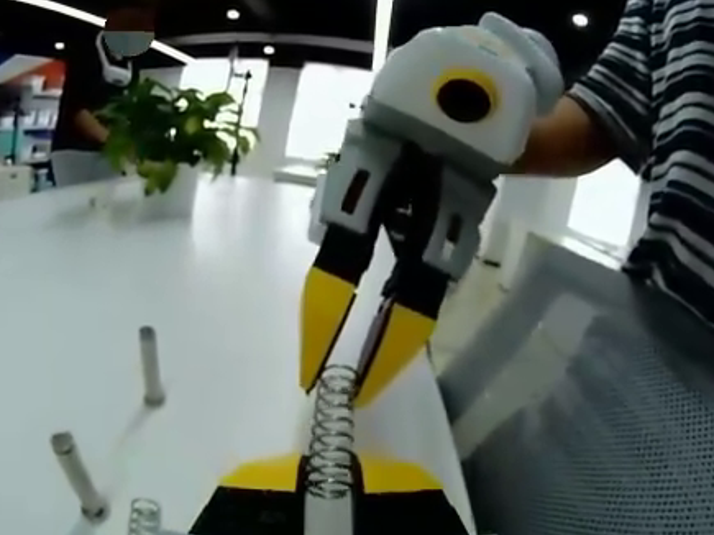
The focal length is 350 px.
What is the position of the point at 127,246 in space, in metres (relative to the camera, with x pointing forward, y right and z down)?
(0.483, -0.377, -0.040)

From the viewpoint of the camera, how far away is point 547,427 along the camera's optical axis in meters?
0.222

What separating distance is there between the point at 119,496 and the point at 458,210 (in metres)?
0.233

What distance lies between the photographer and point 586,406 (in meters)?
0.200

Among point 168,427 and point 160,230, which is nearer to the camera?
point 168,427

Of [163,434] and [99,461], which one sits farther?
[163,434]

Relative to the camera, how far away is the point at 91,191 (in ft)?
2.898

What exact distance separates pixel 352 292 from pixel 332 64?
511.0 centimetres

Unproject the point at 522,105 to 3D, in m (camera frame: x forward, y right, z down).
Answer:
(0.125, 0.071, -0.070)

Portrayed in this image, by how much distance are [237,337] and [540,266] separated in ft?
0.943

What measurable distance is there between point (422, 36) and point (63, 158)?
1391 mm

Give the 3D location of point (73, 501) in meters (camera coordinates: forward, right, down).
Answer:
(0.103, -0.148, 0.120)

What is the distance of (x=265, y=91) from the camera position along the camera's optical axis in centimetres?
441.7

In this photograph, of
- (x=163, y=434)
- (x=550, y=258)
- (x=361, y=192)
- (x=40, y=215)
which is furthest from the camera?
(x=40, y=215)

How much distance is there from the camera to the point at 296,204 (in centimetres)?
117.1

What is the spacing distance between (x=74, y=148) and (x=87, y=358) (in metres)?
1.191

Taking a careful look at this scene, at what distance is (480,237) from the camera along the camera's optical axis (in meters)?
0.164

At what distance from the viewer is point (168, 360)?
0.816 feet

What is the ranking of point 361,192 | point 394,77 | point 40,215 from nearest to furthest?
point 394,77
point 361,192
point 40,215

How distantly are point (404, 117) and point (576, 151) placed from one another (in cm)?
24.4

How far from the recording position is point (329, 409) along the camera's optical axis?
12.4 centimetres

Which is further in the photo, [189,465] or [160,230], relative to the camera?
[160,230]

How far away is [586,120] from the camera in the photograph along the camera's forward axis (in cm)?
27.4
